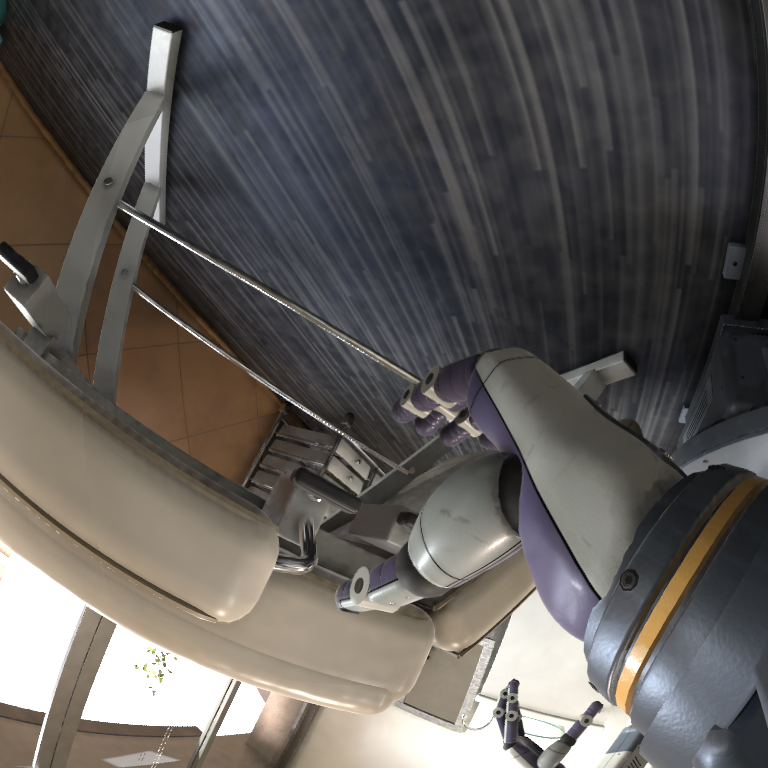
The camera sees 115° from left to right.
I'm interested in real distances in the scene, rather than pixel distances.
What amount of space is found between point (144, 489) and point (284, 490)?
0.143 meters

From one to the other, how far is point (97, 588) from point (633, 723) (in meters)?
0.297

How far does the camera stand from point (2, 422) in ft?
0.427

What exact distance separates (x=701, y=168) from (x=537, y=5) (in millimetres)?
278

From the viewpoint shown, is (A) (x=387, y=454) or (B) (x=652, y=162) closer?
(B) (x=652, y=162)

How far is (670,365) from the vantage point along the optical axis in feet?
1.947

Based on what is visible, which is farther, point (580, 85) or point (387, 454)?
point (387, 454)

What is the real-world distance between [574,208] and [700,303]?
0.268m

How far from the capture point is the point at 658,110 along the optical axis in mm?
285

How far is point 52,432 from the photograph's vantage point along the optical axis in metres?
0.145

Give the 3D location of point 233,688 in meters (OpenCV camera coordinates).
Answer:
(-0.792, 1.603, 1.465)

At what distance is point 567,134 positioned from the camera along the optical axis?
373 millimetres

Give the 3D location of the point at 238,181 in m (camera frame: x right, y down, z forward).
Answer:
(-0.289, -0.402, 0.652)

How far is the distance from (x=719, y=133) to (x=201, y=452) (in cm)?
158.2

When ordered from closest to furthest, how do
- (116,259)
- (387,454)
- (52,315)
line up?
(52,315) < (116,259) < (387,454)

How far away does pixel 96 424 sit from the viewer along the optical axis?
16.3 cm

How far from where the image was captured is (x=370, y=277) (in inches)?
29.89

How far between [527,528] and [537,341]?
0.700 m

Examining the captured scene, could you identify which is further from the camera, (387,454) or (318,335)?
(387,454)

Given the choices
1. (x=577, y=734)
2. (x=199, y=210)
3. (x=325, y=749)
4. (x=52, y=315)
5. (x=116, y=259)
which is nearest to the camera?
(x=52, y=315)

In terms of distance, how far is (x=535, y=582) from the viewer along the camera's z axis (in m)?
0.078

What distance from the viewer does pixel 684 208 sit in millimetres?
365

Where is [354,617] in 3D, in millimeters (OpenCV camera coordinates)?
(-24, 187, 268)
